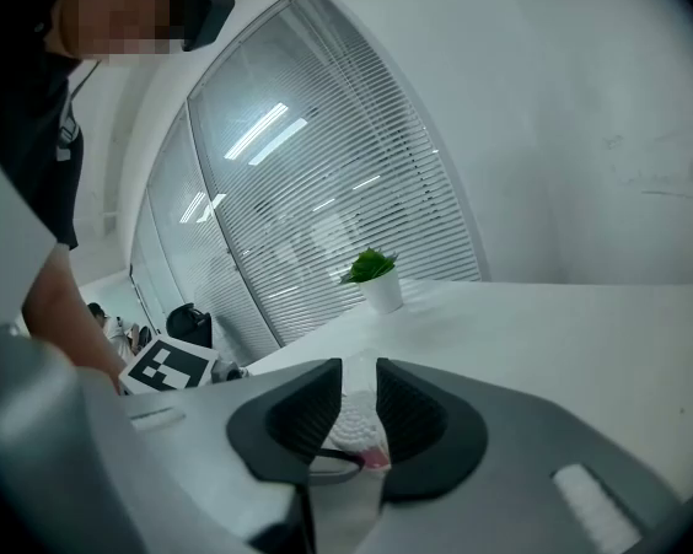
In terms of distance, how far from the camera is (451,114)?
1.319 ft

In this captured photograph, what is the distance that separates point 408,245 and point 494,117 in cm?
50.9

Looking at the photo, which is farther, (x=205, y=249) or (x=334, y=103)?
(x=205, y=249)

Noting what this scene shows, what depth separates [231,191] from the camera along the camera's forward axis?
84.2 centimetres

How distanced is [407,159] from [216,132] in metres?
1.052

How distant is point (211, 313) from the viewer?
1332 mm

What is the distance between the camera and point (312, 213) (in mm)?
724

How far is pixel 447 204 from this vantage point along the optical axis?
0.528 metres

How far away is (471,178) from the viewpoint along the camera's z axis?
1.492 feet

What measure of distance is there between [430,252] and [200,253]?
140.1cm

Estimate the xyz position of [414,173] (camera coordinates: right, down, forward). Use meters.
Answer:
(0.223, -0.341, 0.536)

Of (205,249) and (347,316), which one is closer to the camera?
(347,316)

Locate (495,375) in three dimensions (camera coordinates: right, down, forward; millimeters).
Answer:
(168, 116, 163)

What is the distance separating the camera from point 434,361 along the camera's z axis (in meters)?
0.235

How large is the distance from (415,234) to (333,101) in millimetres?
594

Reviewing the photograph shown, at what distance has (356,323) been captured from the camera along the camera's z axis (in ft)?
1.511

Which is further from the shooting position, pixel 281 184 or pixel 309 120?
pixel 281 184

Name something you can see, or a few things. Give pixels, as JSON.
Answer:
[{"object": "swab heads", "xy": [353, 428]}, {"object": "clear lid", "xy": [361, 371]}]
